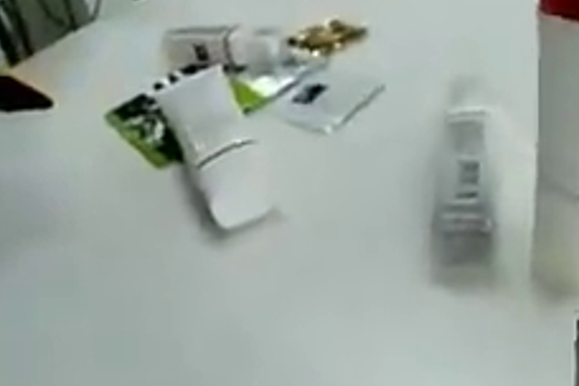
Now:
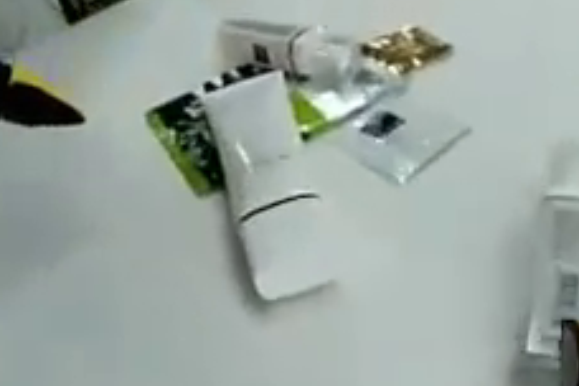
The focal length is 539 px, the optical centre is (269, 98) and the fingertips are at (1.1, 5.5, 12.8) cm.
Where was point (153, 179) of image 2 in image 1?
[116, 162]
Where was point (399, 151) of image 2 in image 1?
[325, 110]
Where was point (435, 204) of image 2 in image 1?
[359, 143]
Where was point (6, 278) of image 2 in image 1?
out of view
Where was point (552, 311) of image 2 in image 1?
[455, 188]
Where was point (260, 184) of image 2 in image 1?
[210, 138]
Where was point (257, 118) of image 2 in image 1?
[203, 101]
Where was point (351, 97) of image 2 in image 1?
[282, 78]
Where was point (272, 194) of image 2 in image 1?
[221, 143]
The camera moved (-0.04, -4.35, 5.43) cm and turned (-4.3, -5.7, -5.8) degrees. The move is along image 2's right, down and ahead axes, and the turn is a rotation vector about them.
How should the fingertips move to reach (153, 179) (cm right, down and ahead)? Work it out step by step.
Same point in image 1: (116, 162)
Lens distortion: small
Corrected for the turn = (116, 162) rotated by (4.3, 5.7, 5.8) degrees = (170, 108)
Disparity in y = 108 - 179 = -71 px
Pixels from centre = 108 - 98 = 10 px
Depth = (focal length × move down - pixels from centre × move ahead) / disparity = (539 × (-4.35) - 10 × 5.43) / (-71) = (-2344.65 - 54.3) / (-71) = -2398.95 / (-71) = 33.8 cm
Right of the camera ≈ -7.4 cm
Down from the camera ≈ 5.1 cm
Offset = (right, down, depth) - fingertips = (-7.4, 5.1, 33.8) - (1.1, 5.5, 12.8) = (-8.5, -0.4, 21.0) cm
Between the fingers? no
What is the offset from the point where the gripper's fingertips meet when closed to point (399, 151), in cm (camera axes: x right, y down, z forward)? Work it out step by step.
Same point in image 1: (325, 110)
Lens distortion: small
Corrected for the turn = (325, 110) rotated by (4.3, 5.7, 5.8) degrees = (380, 78)
Disparity in y = 78 - 151 = -73 px
Pixels from centre = 78 - 98 = -20 px
Depth = (focal length × move down - pixels from centre × move ahead) / disparity = (539 × (-4.35) - (-20) × 5.43) / (-73) = (-2344.65 - (-108.6)) / (-73) = -2236.05 / (-73) = 30.6 cm
Right of the camera ≈ 7.6 cm
Down from the camera ≈ 3.0 cm
Offset = (right, down, depth) - fingertips = (7.6, 3.0, 30.6) - (1.1, 5.5, 12.8) = (6.5, -2.5, 17.8) cm
Between the fingers? no
